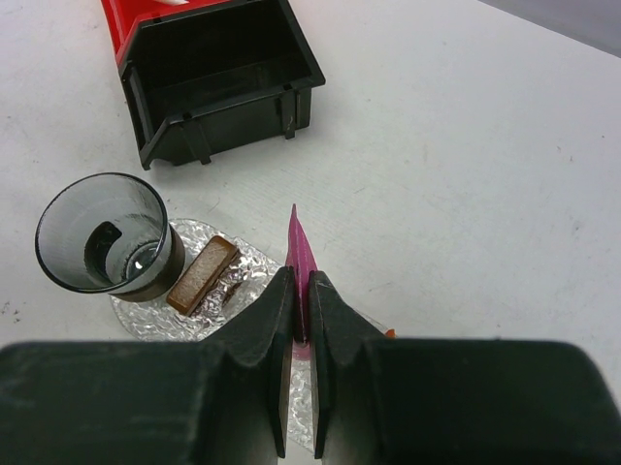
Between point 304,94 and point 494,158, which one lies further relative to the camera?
point 494,158

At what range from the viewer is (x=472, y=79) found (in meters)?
0.439

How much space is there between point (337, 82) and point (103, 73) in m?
0.263

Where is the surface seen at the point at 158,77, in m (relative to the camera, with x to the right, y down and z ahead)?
(-0.159, -0.164, 0.402)

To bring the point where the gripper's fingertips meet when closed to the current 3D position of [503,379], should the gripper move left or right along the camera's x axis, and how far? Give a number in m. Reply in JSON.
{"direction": "right", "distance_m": 0.019}

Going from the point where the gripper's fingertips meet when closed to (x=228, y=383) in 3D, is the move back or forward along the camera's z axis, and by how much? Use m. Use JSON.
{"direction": "back", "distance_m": 0.108}

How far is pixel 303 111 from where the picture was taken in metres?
0.375

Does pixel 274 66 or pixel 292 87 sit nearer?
pixel 292 87

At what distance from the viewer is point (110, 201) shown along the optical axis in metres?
0.275

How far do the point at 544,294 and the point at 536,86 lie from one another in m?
0.247

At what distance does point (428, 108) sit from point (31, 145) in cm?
42.3

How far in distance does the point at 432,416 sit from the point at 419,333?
0.329m

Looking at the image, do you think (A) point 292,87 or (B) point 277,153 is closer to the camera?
(A) point 292,87

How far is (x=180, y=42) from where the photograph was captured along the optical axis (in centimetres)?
37.2

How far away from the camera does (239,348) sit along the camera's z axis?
0.074 m

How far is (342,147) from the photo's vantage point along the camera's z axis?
401 mm

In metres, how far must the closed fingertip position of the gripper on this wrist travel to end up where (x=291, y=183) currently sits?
0.245

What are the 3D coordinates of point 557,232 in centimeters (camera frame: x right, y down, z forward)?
(24.7, 0.2, 37.6)

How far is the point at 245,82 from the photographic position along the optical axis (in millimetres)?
423

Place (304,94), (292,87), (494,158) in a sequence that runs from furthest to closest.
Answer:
(494,158) → (304,94) → (292,87)

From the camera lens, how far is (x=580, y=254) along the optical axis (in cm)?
36.9

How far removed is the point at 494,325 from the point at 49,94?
512 mm

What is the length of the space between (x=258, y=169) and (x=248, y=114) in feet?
0.202

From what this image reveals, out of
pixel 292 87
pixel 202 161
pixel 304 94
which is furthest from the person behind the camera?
pixel 202 161

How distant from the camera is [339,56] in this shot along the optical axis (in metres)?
0.444

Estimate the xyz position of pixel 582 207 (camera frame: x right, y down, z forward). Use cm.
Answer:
(28.1, -2.4, 38.7)

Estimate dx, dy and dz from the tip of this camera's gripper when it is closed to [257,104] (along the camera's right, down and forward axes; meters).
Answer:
(-0.041, -0.128, 0.178)
